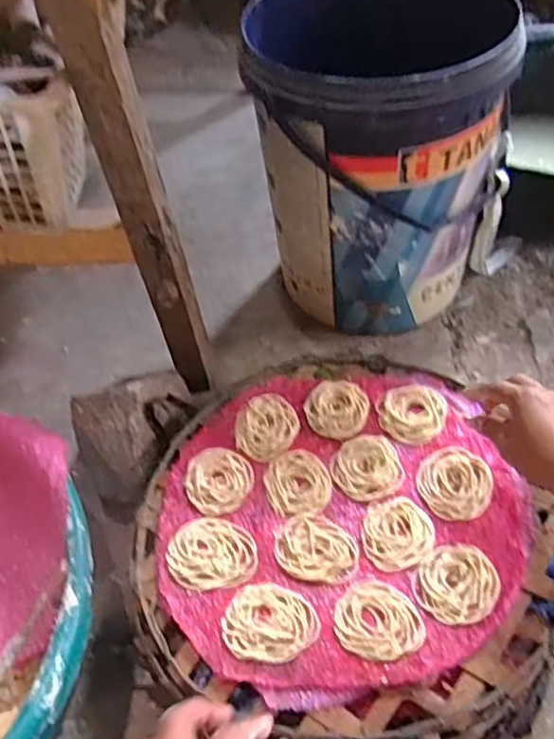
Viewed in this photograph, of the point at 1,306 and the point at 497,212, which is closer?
the point at 497,212

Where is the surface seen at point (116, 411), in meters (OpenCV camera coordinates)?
(-0.175, 0.047, 0.710)

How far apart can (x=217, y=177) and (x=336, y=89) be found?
0.575 metres

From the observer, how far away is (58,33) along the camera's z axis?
54.0 cm

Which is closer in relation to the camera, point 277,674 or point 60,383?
point 277,674

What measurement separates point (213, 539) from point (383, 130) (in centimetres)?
43.9

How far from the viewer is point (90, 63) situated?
55.1cm

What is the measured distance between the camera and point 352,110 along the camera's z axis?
2.118ft

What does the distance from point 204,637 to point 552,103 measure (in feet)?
3.746

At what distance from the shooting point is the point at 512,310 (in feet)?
3.103

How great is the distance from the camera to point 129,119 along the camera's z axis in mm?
593

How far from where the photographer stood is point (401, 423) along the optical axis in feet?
2.214

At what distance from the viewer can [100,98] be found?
57.5 cm

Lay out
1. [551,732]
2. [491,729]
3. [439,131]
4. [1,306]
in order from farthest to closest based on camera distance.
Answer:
[1,306], [439,131], [551,732], [491,729]

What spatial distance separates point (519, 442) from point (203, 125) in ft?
3.270

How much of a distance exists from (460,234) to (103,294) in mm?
555

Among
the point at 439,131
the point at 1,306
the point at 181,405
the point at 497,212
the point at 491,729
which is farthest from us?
the point at 1,306

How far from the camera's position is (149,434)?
0.714 metres

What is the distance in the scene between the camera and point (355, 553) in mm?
586

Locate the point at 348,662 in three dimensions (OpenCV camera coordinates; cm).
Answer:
(5.8, 24.0, 51.6)

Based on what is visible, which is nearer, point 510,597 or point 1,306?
point 510,597

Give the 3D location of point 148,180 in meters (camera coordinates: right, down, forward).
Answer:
(-0.125, -0.183, 0.637)

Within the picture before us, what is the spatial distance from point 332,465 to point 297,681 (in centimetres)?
21.6
